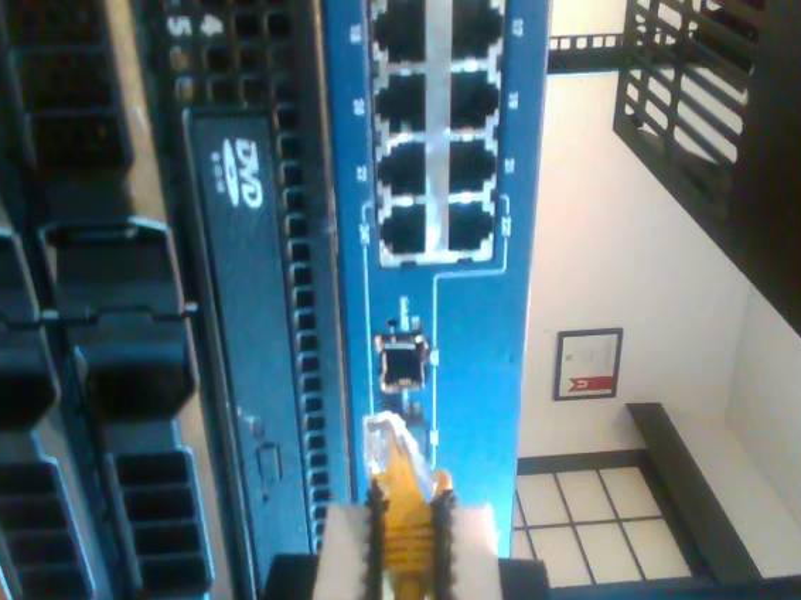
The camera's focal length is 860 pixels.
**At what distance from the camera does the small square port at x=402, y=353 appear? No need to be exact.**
21 centimetres.

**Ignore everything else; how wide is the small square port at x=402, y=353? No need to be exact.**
1 centimetre.

